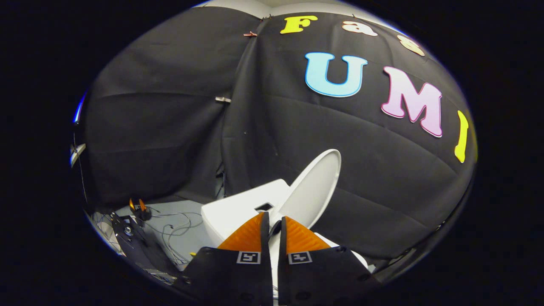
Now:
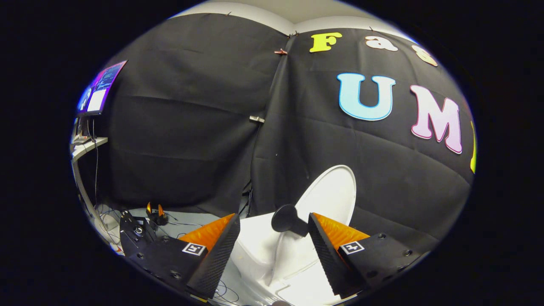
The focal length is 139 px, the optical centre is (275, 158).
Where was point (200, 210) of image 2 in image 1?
[179, 198]
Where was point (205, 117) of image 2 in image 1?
[172, 104]
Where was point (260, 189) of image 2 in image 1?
[232, 169]
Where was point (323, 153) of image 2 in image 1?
[289, 129]
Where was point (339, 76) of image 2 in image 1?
[307, 55]
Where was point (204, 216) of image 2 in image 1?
[184, 203]
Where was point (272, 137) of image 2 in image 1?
[239, 117]
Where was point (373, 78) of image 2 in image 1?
[343, 57]
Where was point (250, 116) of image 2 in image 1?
[215, 97]
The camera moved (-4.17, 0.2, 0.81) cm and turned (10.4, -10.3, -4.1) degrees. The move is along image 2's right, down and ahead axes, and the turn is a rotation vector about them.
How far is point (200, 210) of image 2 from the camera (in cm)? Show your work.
Same point in image 1: (179, 198)
Lens distortion: too large to triangulate
Estimated depth ≈ 105.7 cm
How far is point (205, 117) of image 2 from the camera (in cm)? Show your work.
Same point in image 1: (172, 104)
Lens distortion: too large to triangulate
Estimated depth ≈ 74.7 cm
